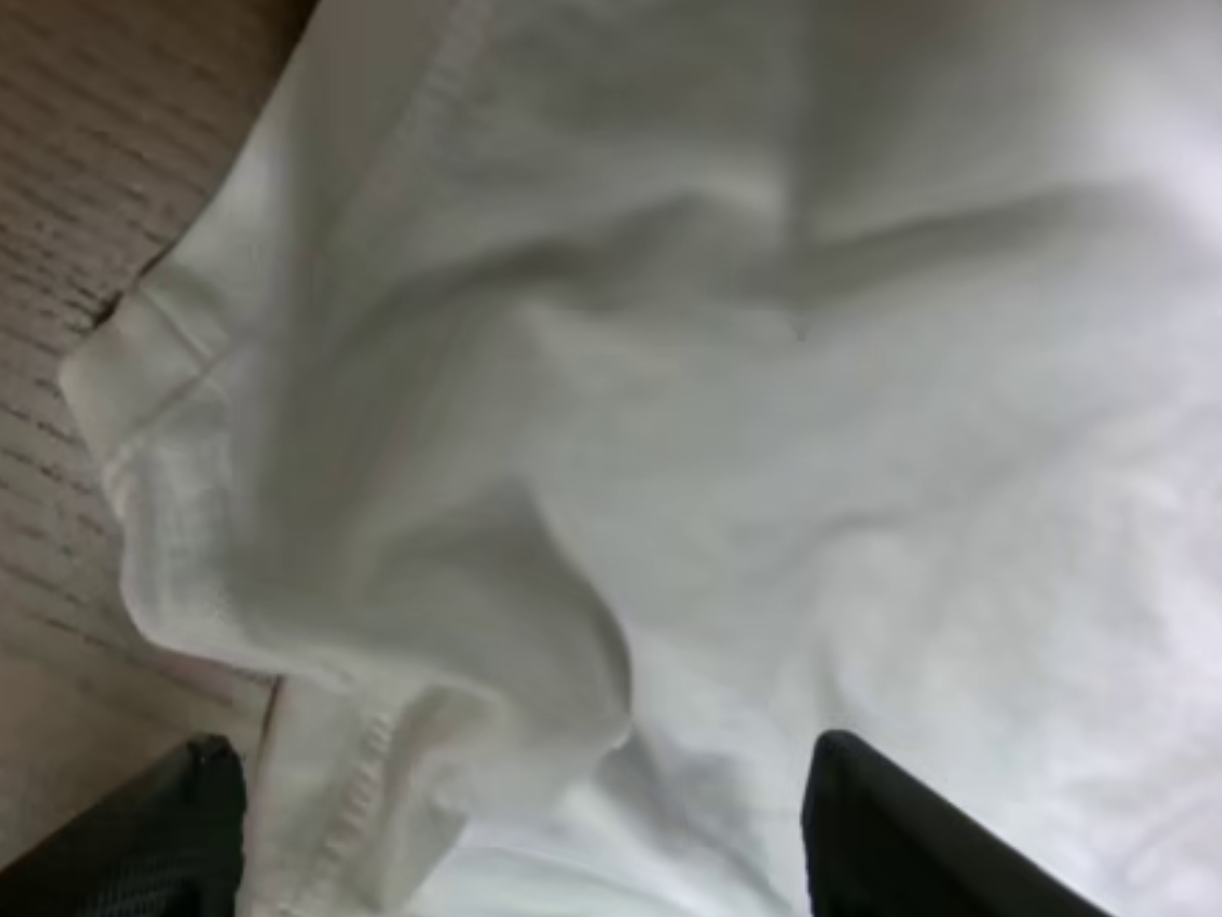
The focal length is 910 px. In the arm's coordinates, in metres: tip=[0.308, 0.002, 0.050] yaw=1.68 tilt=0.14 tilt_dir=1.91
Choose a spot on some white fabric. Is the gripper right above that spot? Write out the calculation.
White fabric: at (739, 381)
Where the gripper would land: (451, 510)
Gap right in the image ≈ 0.047 m
Gap up in the image ≈ 0.020 m
Image right, in the arm's axes = (cos(yaw), sin(yaw)) = (cos(1.68), sin(1.68)) = (-0.109, 0.994)
Image up, in the arm's axes = (-sin(yaw), cos(yaw)) = (-0.994, -0.109)
Move = gap right × image right + gap up × image up = 0.047 × (-0.109, 0.994) + 0.020 × (-0.994, -0.109) = (-0.025, 0.045) m
New position = tip + move = (0.308, 0.002) + (-0.025, 0.045) = (0.283, 0.047) m
Distance to move = √((-0.025)² + 0.045²) = 0.051 m
Lined up (within 0.02 m)? 0.051 ≥ 0.02, so no
